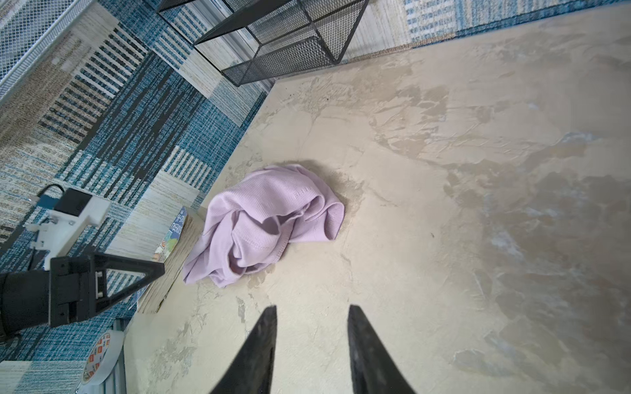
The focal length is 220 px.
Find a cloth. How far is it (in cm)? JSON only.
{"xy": [266, 221], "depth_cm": 28.6}
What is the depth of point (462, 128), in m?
0.245
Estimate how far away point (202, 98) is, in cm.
58.9
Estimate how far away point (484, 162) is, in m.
0.217
